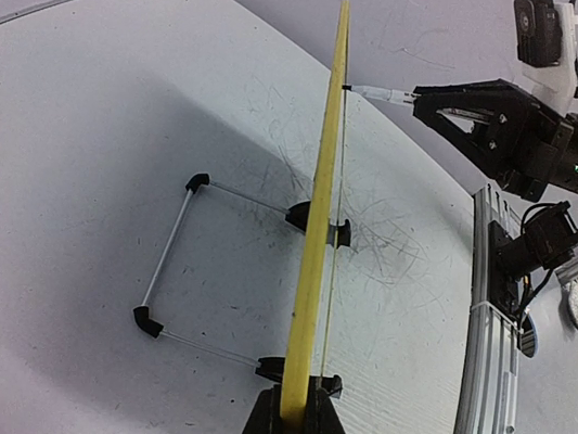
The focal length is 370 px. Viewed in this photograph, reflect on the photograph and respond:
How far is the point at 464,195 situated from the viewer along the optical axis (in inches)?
25.08

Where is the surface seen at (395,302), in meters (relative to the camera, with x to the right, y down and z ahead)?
(0.118, 0.095, 0.391)

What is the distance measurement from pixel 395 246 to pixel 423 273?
5.2 cm

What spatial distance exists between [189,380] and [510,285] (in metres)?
0.500

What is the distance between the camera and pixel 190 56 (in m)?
0.446

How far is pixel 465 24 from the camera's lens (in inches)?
20.12

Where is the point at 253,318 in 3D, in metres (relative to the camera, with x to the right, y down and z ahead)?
(-0.030, 0.084, 0.297)

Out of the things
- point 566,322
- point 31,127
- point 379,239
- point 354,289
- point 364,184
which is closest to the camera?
point 31,127

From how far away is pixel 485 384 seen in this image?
37.6cm

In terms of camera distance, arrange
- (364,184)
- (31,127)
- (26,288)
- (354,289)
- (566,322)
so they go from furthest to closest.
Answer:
(566,322), (364,184), (354,289), (31,127), (26,288)

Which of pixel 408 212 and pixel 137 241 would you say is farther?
pixel 408 212

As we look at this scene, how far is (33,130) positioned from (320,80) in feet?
1.455

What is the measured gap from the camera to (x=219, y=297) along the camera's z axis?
11.50 inches

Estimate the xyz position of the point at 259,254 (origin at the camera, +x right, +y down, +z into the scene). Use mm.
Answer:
(-27, 34, 337)

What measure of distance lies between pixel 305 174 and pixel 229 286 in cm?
18.1

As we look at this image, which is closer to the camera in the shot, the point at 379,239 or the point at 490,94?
the point at 490,94

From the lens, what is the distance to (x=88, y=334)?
0.732 feet

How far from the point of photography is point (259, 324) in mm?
296

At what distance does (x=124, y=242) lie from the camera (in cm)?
27.4

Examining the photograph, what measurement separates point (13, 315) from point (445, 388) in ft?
1.362

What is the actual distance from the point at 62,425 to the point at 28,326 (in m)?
0.071

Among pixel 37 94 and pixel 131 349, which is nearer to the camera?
pixel 131 349

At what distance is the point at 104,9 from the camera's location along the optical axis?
416 mm
